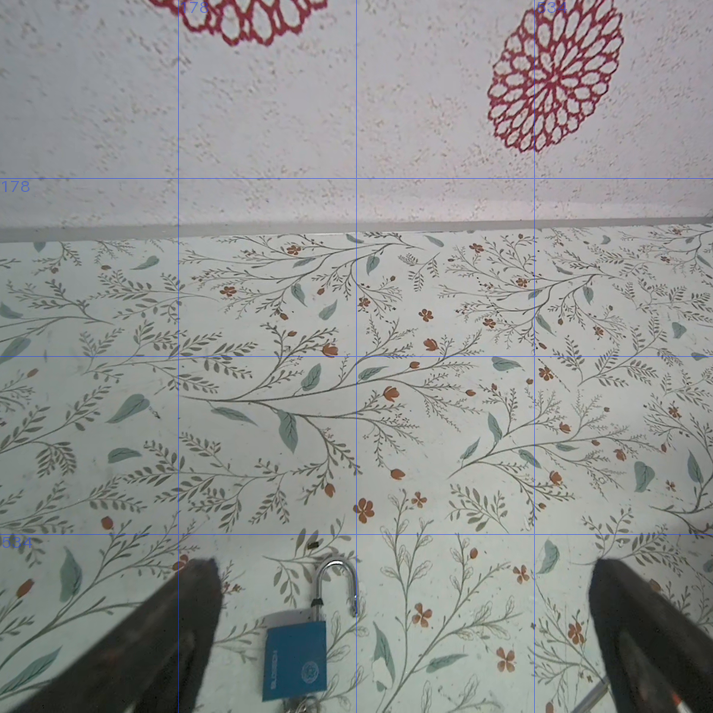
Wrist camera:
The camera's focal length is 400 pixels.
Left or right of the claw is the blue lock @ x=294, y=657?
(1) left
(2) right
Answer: (1) left
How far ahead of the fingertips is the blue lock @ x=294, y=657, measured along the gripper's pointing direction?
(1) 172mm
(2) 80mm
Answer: (2) 80mm
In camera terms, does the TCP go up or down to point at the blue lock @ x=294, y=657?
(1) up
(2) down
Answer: (2) down
